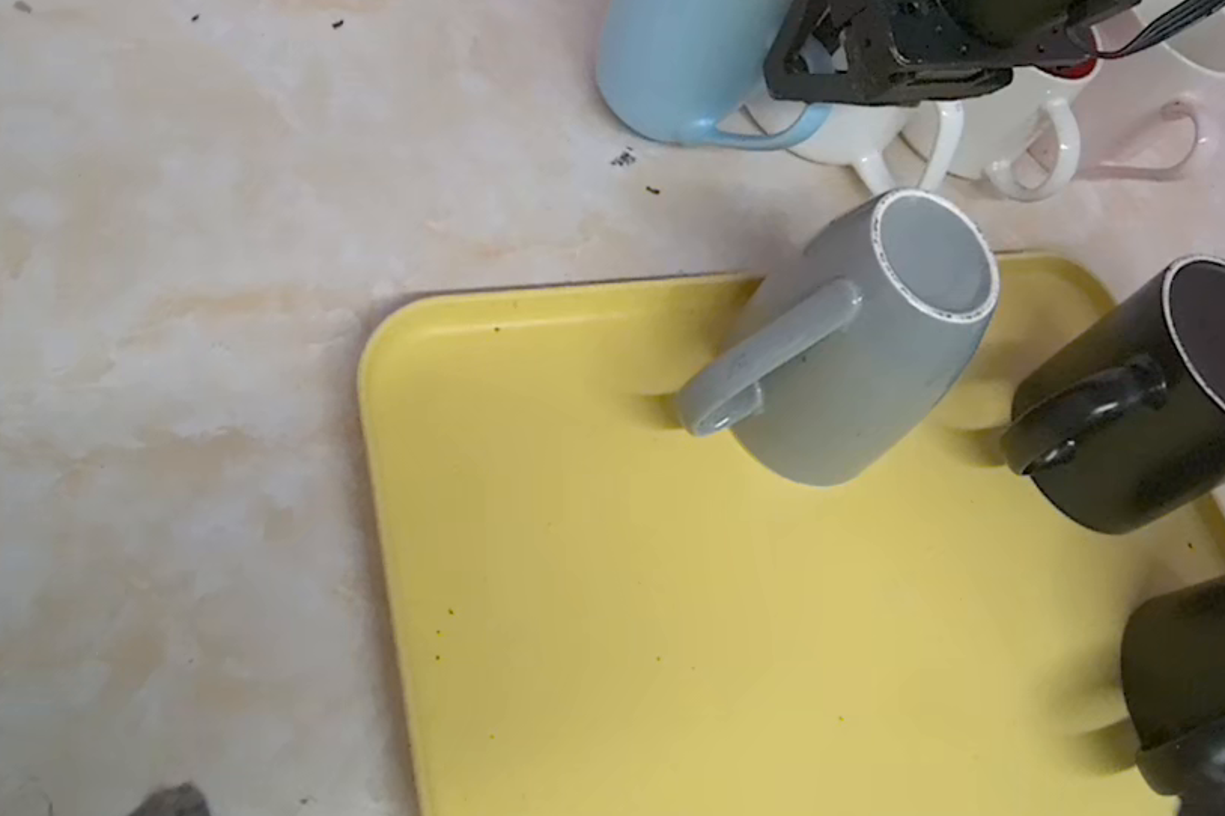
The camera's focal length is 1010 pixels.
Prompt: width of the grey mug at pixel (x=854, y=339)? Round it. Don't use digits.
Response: seven centimetres

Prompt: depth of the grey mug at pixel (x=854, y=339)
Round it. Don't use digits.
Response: thirty-five centimetres

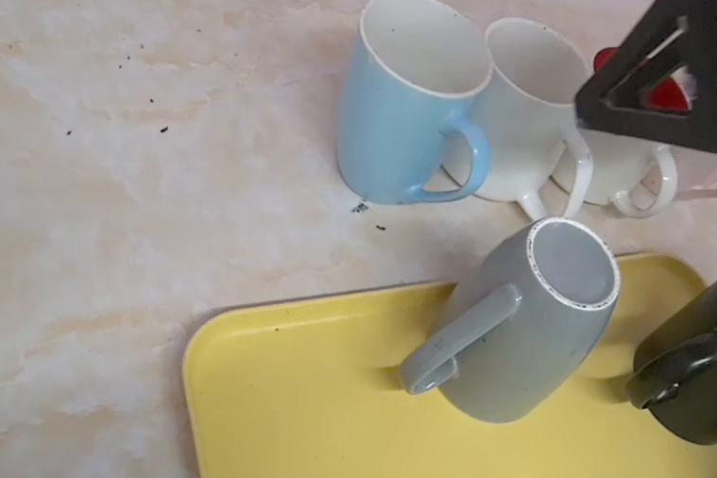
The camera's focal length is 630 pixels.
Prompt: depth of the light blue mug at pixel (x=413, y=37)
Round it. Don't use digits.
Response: forty centimetres

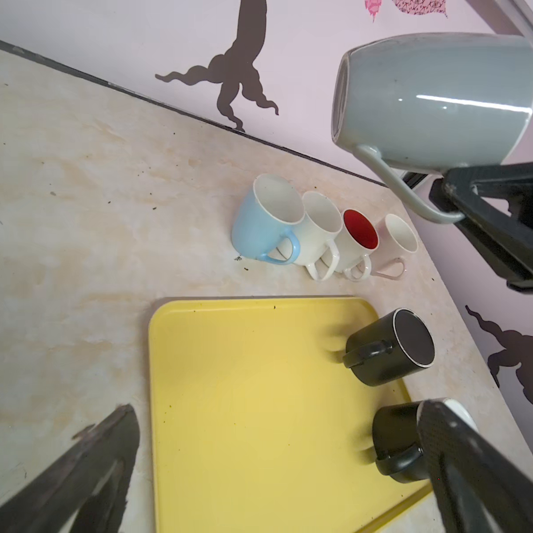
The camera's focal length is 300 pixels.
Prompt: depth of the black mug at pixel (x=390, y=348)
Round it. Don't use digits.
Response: thirty-nine centimetres

